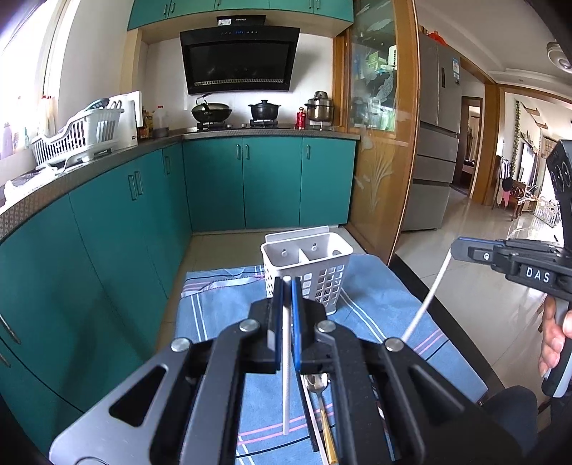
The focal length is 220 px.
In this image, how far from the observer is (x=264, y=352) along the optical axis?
0.232ft

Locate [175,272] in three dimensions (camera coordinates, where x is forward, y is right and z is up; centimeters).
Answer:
(114.6, -64.5, -26.4)

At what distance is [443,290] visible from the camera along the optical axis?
3.719 ft

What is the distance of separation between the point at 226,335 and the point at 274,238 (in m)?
0.308

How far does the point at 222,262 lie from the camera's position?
1.358m

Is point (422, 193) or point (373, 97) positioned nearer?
point (373, 97)

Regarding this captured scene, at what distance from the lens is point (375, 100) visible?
1260 mm

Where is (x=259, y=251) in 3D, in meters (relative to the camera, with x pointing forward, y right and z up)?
(1.499, -0.182, -0.167)

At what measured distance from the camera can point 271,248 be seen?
37.7 cm

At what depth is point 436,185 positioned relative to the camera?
1.623m

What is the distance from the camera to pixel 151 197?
873 mm

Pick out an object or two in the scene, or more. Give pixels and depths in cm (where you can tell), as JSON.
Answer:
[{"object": "thin white plastic chopstick", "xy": [286, 375]}, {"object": "gold-handled metal spoon", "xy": [317, 385], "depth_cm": 27.9}]

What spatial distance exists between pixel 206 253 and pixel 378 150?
1368 millimetres

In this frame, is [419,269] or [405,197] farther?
[419,269]

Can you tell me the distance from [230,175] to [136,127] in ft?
2.566

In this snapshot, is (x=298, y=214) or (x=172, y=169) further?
(x=298, y=214)

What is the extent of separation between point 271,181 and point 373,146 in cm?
77.2

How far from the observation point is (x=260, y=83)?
1600 mm
